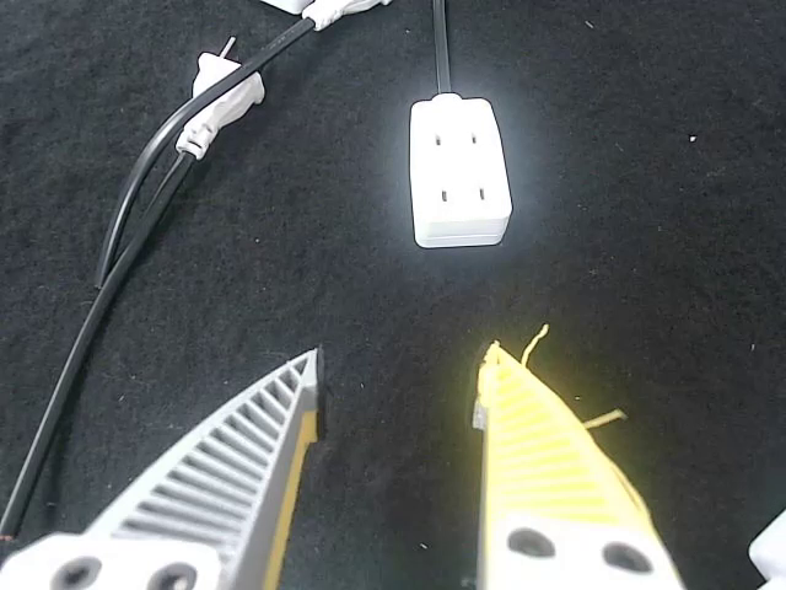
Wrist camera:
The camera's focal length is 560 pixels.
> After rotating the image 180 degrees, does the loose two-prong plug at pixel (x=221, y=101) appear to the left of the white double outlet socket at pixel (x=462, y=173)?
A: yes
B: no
B
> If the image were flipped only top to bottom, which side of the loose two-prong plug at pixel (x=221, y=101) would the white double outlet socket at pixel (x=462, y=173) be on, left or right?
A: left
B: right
B
